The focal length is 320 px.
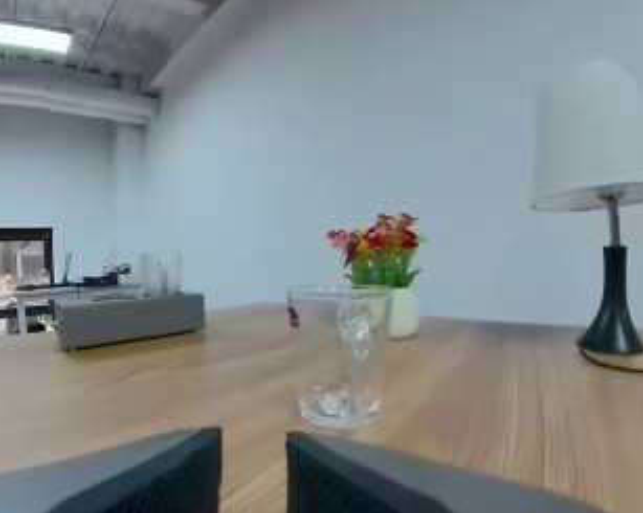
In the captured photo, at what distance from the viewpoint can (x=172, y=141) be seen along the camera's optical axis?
2.414m

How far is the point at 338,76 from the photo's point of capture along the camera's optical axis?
4.515 feet

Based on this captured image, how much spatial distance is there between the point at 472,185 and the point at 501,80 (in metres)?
0.369

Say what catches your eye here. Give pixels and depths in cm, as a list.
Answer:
- cup (340,354): 20.5 cm

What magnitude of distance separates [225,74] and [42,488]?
2357 millimetres

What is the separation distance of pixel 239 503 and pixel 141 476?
0.334ft

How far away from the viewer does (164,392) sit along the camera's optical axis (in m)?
0.252

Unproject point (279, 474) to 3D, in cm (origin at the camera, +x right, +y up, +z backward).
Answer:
(-2.0, -12.5, -15.8)

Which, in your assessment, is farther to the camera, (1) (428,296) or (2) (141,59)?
(2) (141,59)

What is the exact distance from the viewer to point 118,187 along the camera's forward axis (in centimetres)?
281.0

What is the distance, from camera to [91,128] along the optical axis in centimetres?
277.8

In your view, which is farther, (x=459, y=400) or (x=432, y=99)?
(x=432, y=99)

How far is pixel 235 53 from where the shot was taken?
1.856 meters

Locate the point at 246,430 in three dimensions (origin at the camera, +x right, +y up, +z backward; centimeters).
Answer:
(-5.0, -12.5, -20.3)

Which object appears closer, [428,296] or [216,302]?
[428,296]

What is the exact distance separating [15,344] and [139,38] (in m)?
3.141

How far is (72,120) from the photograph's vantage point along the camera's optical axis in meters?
2.615

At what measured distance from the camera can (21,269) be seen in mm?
2361
